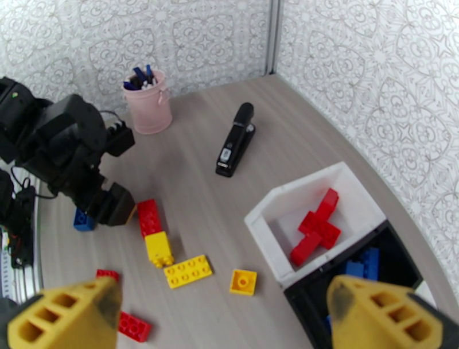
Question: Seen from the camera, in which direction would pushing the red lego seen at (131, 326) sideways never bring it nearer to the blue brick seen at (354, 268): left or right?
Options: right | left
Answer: left

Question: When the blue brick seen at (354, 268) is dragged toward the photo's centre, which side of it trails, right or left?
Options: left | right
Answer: right

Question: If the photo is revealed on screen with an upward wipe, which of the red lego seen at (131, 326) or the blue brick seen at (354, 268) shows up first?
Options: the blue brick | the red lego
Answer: the red lego

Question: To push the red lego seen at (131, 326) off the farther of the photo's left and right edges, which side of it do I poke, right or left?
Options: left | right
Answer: left

